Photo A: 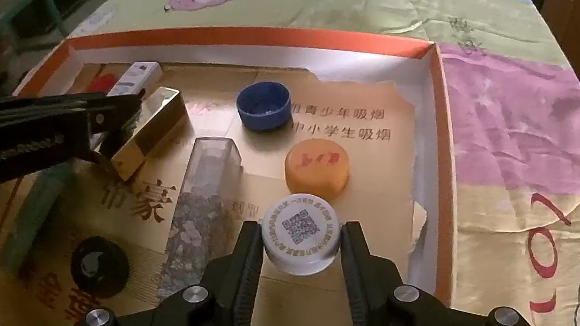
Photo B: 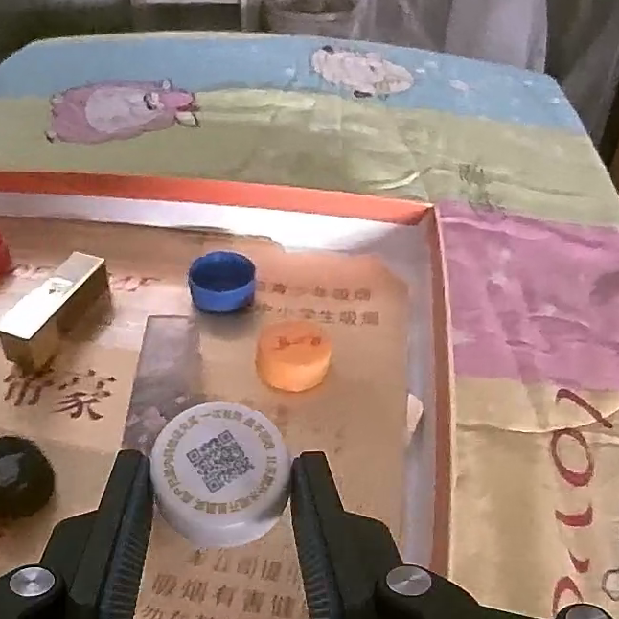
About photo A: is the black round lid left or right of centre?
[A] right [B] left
B
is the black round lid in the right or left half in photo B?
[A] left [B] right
A
